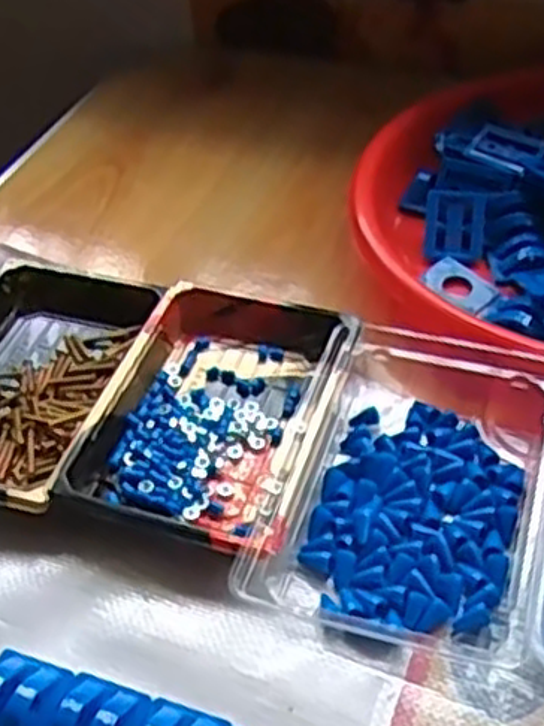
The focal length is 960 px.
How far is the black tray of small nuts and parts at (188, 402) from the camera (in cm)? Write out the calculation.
Edge pixels: (255, 298), (159, 528)
Actual size: about 12.4 cm
Apparent size = sqrt((255 - 159)^2 + (528 - 298)^2) = 249 px
Distance from the camera = focal length * actual size / apparent size = 960 * 12.4 / 249 = 47.8 cm
